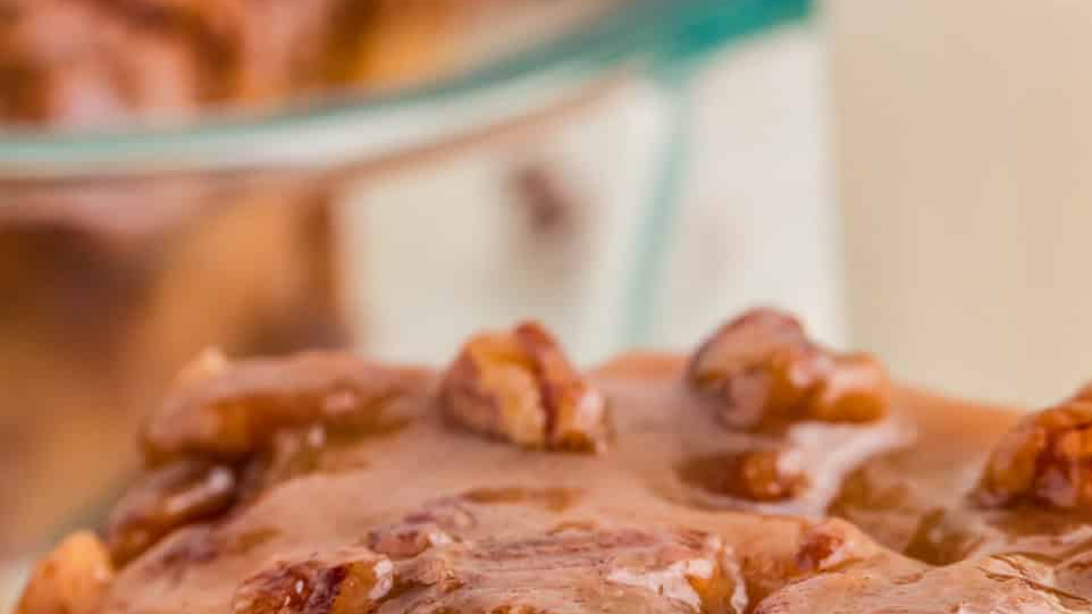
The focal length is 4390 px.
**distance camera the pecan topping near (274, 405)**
33.4 centimetres

